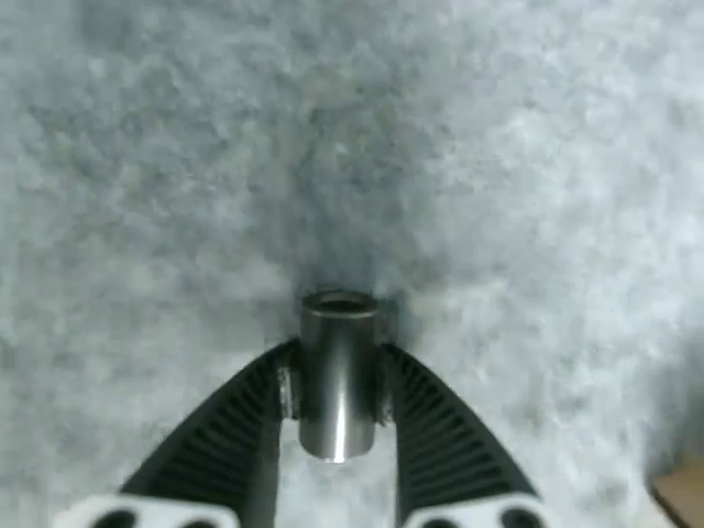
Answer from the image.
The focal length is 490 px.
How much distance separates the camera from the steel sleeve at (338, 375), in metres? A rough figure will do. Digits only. 0.11
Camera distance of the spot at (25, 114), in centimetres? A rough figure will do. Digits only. 11
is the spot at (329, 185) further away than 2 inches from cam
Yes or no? Yes.
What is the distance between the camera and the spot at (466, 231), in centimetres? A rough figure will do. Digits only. 12
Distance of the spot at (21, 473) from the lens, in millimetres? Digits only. 132
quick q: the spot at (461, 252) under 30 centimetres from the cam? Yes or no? Yes.
